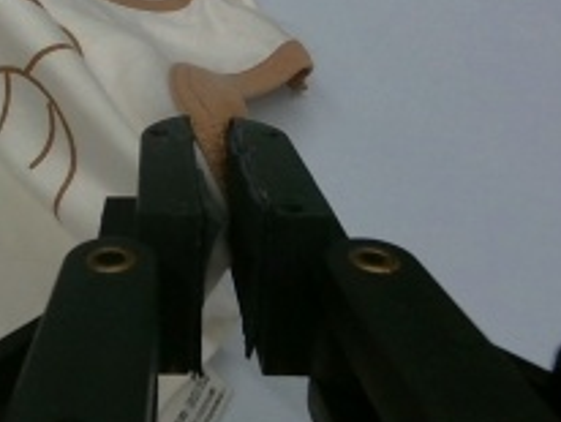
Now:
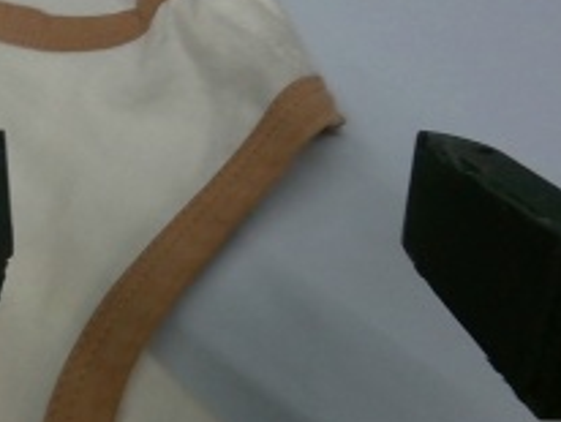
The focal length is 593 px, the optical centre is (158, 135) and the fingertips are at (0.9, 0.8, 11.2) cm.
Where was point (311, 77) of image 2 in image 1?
[293, 41]
